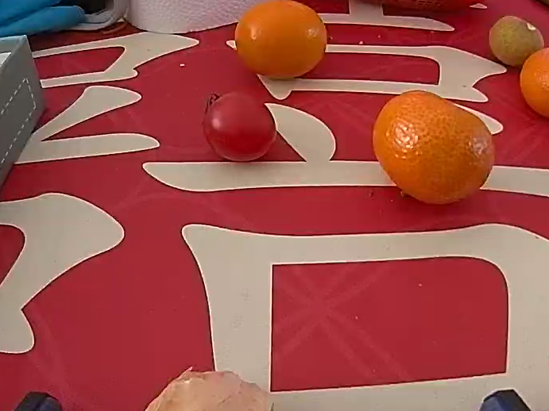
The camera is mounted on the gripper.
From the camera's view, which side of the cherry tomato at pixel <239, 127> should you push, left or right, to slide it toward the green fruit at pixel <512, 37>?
left
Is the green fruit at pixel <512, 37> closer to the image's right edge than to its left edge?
yes
